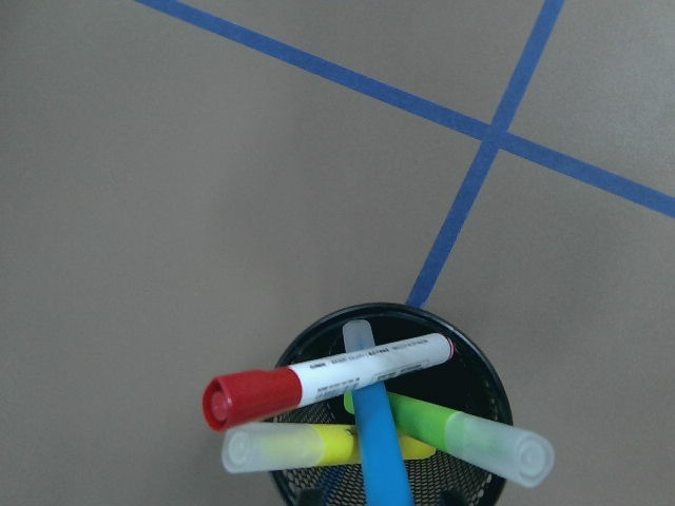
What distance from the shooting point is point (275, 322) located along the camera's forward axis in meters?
0.280

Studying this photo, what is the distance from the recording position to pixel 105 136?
0.306m

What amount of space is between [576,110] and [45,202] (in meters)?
0.322

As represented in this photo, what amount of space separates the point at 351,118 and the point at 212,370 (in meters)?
0.167

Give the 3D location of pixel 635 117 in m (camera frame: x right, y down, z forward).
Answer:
(0.158, -0.071, 0.258)

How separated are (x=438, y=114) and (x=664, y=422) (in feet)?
0.652

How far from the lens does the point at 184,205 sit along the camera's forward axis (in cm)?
29.4

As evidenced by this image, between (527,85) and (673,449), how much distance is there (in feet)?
0.666

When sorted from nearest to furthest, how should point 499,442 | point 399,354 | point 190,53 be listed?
point 499,442 < point 399,354 < point 190,53

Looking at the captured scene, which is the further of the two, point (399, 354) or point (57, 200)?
point (57, 200)

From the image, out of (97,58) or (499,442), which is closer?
(499,442)

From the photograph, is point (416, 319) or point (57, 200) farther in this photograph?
point (57, 200)

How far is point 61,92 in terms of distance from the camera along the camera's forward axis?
1.032ft

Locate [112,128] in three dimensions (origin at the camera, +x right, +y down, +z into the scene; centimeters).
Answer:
(-14.2, -7.8, 30.6)

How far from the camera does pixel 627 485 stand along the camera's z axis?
24.5cm

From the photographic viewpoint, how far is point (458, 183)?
270 millimetres

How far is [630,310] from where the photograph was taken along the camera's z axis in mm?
251

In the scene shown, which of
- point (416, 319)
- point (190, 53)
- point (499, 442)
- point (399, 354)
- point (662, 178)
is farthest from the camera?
point (190, 53)

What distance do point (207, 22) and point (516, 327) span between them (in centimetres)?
25.8

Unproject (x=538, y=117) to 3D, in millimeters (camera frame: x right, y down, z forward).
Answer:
(110, -73, 266)

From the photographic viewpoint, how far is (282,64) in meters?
0.292

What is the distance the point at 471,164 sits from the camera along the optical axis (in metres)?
0.269

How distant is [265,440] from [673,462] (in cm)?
22.1
